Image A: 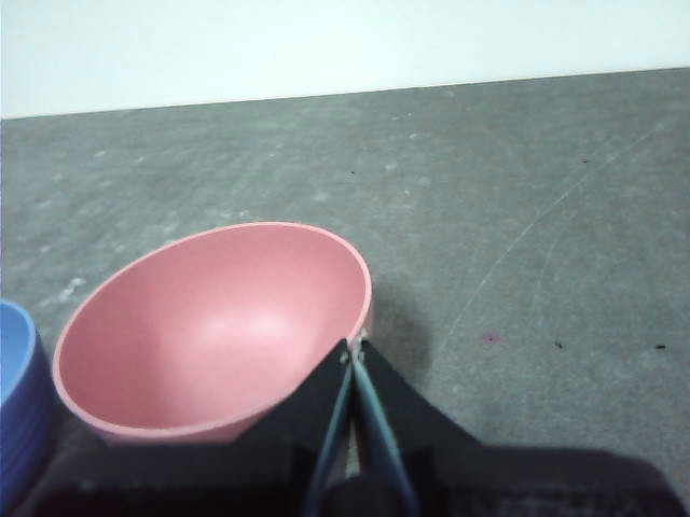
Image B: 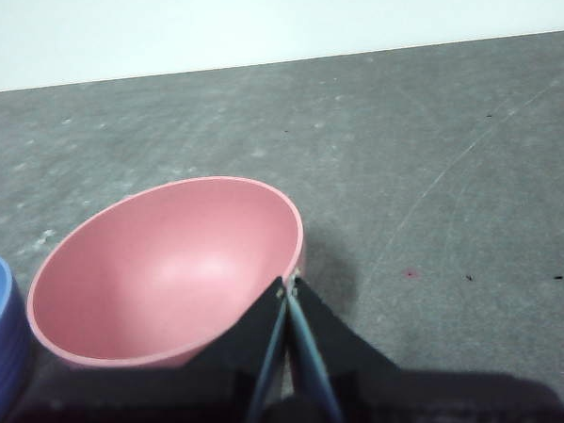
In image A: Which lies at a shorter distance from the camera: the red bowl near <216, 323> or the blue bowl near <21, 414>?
The blue bowl
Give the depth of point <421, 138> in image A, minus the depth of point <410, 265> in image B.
10.4 in
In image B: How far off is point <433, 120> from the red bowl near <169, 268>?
13.1 in
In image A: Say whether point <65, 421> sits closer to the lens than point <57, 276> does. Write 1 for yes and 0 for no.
1
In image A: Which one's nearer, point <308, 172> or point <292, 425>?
Point <292, 425>
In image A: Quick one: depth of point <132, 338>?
9.3 in
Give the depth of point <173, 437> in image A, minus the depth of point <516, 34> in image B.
-20.7 in
